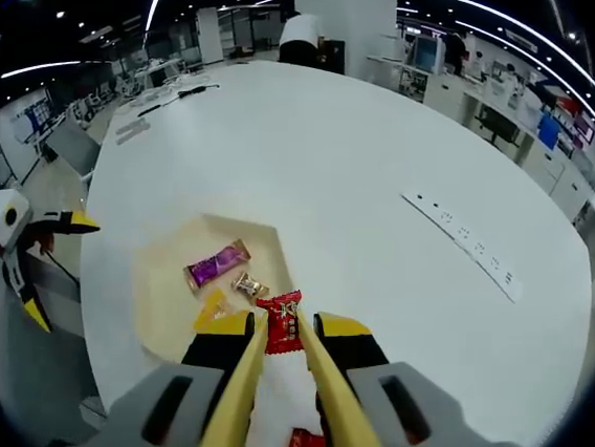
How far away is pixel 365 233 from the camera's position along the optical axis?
1.024 ft

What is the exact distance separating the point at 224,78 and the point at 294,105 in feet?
2.37

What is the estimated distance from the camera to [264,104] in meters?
0.65

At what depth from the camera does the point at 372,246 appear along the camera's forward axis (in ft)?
0.97

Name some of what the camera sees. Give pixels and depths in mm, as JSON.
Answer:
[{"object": "hexagonal cream tray", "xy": [159, 288], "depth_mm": 245}, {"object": "purple candy", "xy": [217, 267], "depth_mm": 255}, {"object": "white power strip", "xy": [466, 246], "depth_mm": 288}]

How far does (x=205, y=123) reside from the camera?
57.7 centimetres

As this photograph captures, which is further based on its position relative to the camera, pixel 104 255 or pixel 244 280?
pixel 104 255

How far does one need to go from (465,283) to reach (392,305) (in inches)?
5.23

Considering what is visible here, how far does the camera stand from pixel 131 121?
0.71 metres

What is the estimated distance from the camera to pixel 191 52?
4150 millimetres

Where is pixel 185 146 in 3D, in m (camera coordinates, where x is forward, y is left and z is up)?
(0.490, 0.284, 0.197)

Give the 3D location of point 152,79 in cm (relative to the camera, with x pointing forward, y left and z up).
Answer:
(343.2, 328.6, 329.8)

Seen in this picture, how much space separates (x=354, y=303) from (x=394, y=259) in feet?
0.29

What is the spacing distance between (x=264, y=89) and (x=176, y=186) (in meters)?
0.62

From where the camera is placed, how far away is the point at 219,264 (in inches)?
10.06

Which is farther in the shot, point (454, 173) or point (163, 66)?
point (163, 66)

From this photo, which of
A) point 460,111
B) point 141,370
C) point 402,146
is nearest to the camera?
point 141,370

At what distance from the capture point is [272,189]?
37.3 centimetres
